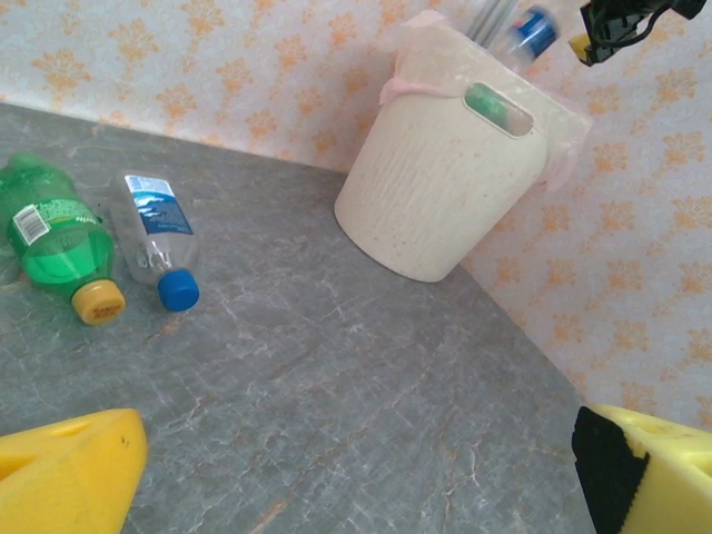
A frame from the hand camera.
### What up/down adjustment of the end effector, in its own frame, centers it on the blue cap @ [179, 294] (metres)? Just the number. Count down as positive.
0.099

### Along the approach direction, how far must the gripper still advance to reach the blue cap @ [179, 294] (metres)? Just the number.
0.234

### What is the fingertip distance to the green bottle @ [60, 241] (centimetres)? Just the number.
30.5

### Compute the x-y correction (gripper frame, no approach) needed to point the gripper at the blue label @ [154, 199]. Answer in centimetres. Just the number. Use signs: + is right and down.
-18.4, 4.4

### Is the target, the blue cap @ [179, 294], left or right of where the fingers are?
left

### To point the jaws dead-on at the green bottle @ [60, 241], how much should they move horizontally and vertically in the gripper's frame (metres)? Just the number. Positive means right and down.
-0.211, 0.046

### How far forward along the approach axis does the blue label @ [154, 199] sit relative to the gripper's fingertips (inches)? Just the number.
12.2

